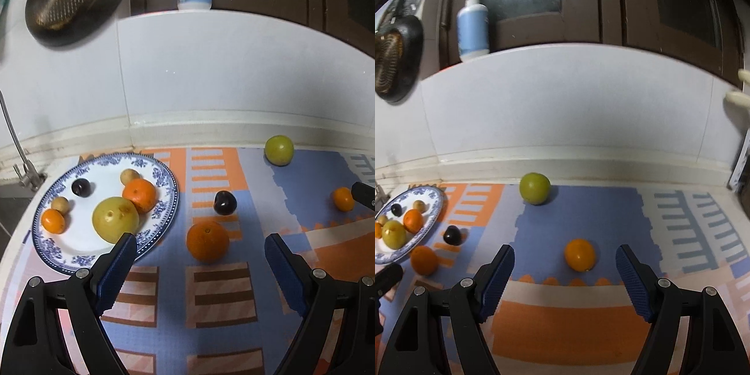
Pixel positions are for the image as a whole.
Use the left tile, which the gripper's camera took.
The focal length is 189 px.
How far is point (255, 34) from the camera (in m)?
0.226
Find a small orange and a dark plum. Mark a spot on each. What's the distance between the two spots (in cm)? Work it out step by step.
Small orange: at (343, 198), depth ≈ 20.3 cm
Dark plum: at (225, 203), depth ≈ 20.8 cm
Difference in the image plane ≈ 16.7 cm
Depth difference = 20.8 - 20.3 = 0.5 cm
Total distance = √(difference in the image plane² + depth difference²) = √(16.7² + 0.5²) = 16.7 cm
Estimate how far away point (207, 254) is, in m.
0.159
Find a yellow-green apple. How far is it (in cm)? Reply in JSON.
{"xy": [115, 218], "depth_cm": 15.9}
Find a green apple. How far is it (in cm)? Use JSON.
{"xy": [279, 150], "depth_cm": 26.8}
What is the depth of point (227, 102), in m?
0.313
